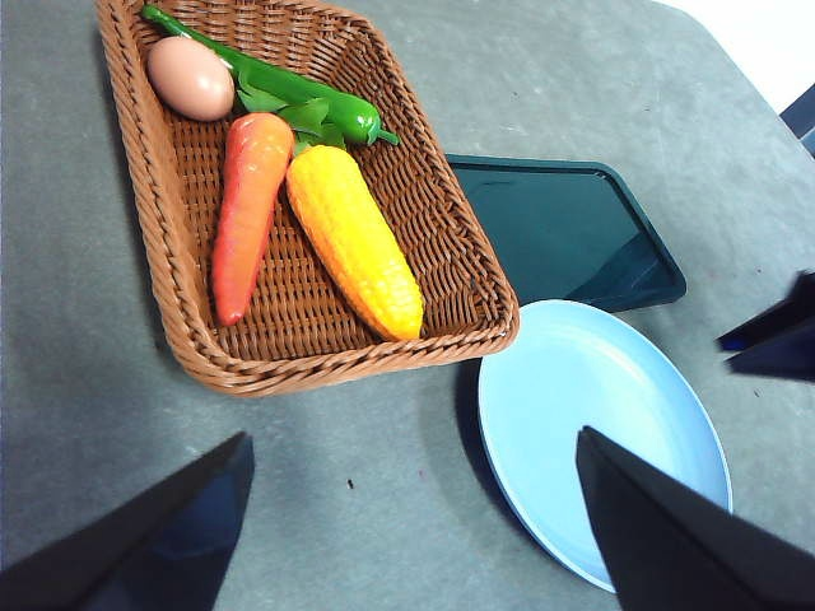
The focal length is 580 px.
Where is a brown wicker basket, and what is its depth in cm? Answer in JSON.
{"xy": [298, 340], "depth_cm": 33.3}
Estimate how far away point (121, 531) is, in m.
0.082
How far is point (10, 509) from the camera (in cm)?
24.5
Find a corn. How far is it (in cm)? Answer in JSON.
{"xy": [335, 206], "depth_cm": 34.1}
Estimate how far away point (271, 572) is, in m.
0.276
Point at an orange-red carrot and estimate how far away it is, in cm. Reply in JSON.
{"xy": [261, 139], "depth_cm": 34.7}
